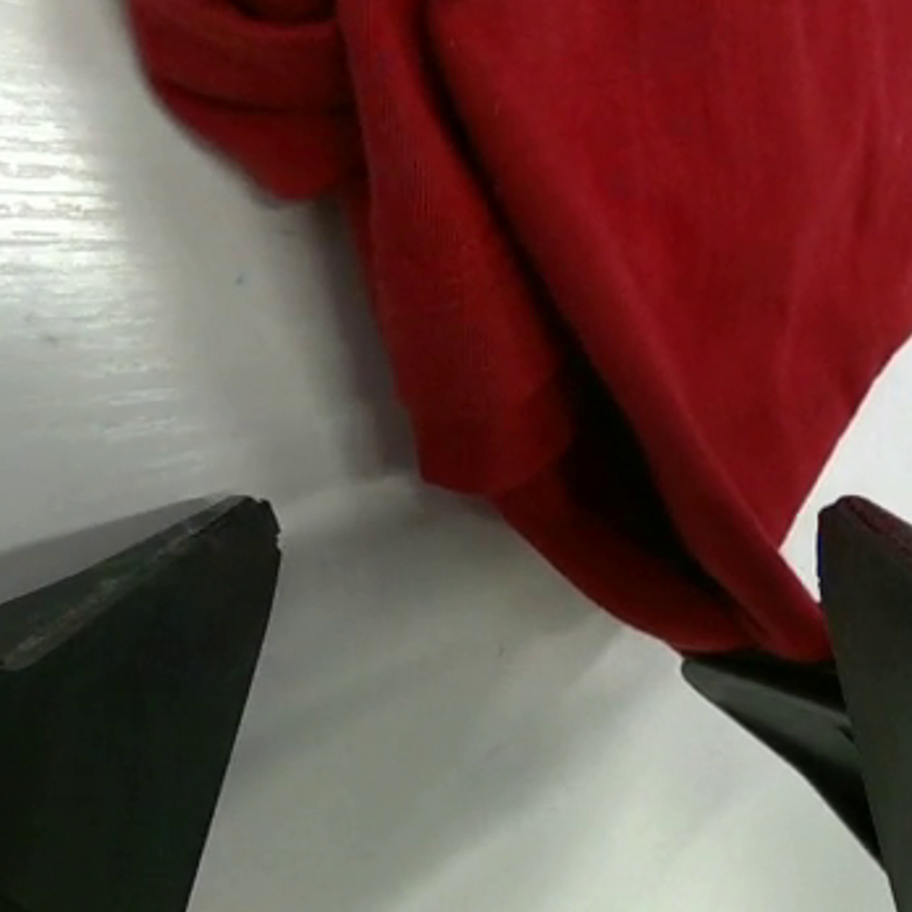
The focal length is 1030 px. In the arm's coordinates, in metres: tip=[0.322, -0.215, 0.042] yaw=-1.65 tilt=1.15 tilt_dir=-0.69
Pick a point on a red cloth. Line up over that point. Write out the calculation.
Red cloth: pixel (585, 19)
Spot straight below the gripper: (380, 495)
Gap right in the picture ≈ 0.017 m
Gap up in the picture ≈ 0.077 m
Picture right, in the arm's axes = (cos(yaw), sin(yaw)) = (cos(-1.65), sin(-1.65)) = (-0.079, -0.997)
Picture up, in the arm's axes = (-sin(yaw), cos(yaw)) = (0.997, -0.079)
Move = gap right × picture right + gap up × picture up = 0.017 × (-0.079, -0.997) + 0.077 × (0.997, -0.079) = (0.075, -0.023) m
New position = tip + move = (0.322, -0.215) + (0.075, -0.023) = (0.397, -0.238) m
Distance to move = √(0.075² + (-0.023)²) = 0.078 m
Lined up already (within 0.02 m)? 0.078 ≥ 0.02, so no
